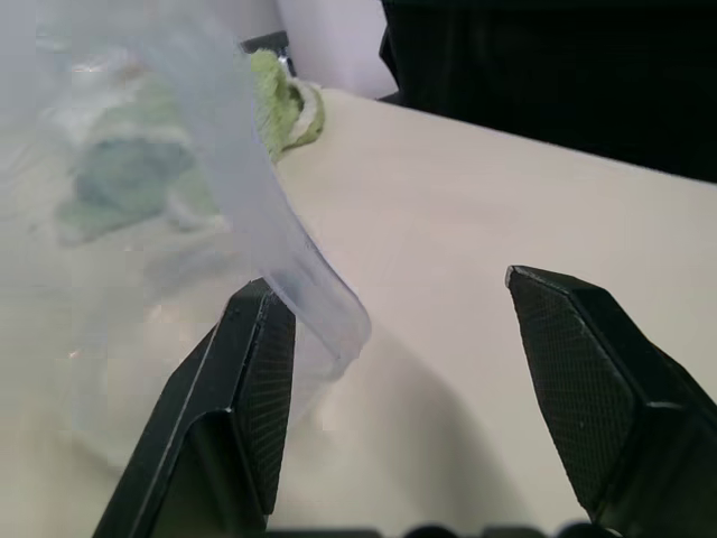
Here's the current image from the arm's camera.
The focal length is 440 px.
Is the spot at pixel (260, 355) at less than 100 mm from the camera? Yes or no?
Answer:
Yes
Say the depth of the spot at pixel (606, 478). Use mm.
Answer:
63
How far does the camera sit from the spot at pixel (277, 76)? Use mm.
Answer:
285
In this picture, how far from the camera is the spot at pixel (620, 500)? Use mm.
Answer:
62
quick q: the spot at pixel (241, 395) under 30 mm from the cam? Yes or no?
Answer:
No
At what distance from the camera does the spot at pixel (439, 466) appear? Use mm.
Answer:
115
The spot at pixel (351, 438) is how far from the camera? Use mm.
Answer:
123
